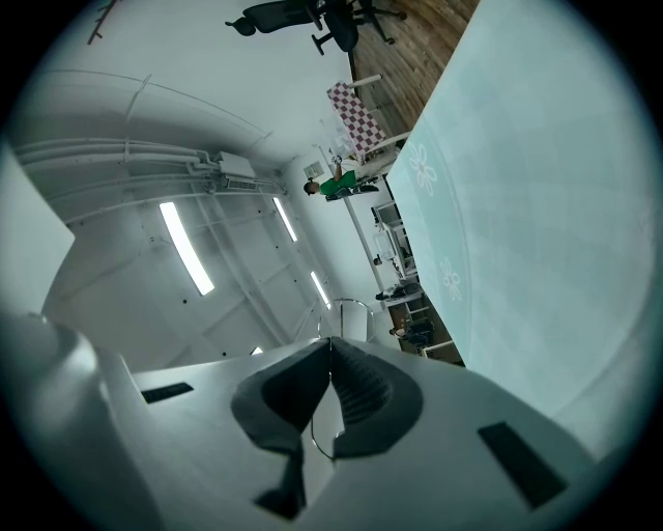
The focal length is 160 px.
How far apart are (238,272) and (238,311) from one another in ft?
2.355

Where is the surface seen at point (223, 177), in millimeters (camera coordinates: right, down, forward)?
(-1903, -1504, 2270)

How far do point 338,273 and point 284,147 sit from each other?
12.101ft

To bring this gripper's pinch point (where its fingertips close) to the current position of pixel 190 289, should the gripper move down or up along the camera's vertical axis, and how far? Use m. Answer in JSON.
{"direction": "down", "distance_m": 0.354}

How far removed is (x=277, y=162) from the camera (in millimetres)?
3786

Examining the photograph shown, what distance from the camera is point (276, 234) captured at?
3854 millimetres

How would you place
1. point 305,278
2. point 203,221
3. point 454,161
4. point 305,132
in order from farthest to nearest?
point 305,278 > point 305,132 > point 203,221 > point 454,161

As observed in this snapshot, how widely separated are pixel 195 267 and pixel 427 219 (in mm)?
2091

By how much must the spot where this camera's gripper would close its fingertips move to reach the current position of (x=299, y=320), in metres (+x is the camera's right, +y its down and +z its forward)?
(-0.738, 1.369, 3.546)

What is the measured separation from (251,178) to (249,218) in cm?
85.3

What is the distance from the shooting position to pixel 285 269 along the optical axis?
381.6cm

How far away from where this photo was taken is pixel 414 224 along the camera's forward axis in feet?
2.213

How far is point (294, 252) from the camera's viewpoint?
4030 millimetres

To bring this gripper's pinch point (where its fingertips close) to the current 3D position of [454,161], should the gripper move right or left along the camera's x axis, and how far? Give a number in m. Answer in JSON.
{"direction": "right", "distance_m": 0.231}

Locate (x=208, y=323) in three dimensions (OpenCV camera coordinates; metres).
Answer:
(-1.858, 0.923, 1.957)

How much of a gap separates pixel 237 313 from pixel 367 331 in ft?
10.542

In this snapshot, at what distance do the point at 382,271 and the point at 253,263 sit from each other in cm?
338.3

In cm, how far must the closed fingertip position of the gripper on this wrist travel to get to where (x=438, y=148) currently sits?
38.1

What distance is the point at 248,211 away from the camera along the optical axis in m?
3.238

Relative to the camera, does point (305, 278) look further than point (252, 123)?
Yes

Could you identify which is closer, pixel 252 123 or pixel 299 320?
pixel 252 123

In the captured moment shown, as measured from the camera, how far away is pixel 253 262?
3017 mm

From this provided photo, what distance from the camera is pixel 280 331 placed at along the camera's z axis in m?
2.983

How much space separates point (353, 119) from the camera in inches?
56.08

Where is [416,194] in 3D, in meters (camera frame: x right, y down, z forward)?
(0.304, -0.240, 0.487)

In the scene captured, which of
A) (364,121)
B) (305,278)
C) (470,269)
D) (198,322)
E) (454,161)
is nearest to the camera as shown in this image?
(454,161)

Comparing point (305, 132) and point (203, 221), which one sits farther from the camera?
point (305, 132)
